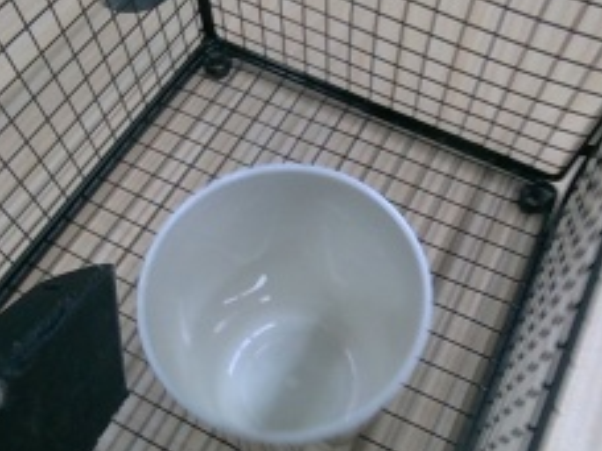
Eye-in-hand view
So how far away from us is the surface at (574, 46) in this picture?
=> It's about 0.331 m away.
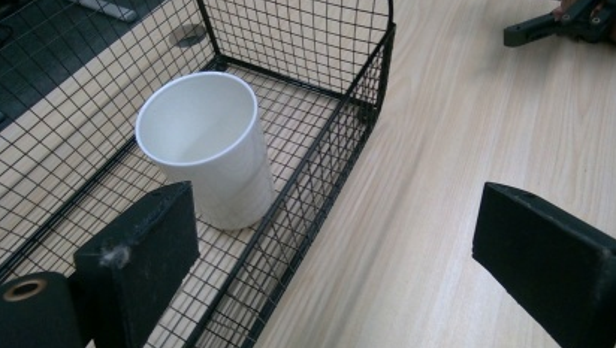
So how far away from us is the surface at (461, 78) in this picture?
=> It's about 0.351 m away.
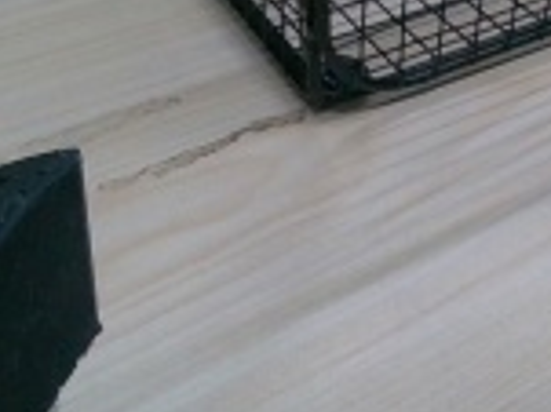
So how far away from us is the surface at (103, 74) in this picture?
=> It's about 0.243 m away.
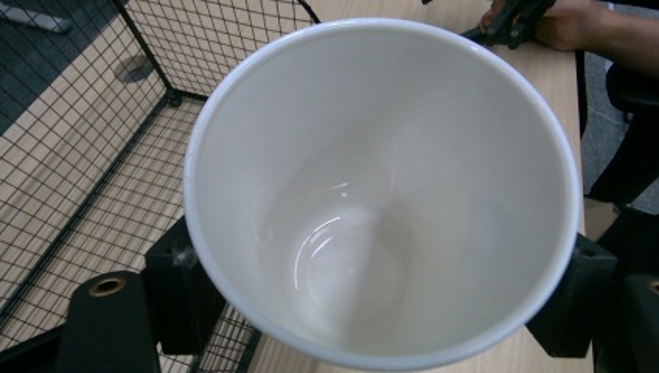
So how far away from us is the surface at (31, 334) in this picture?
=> It's about 0.268 m away.
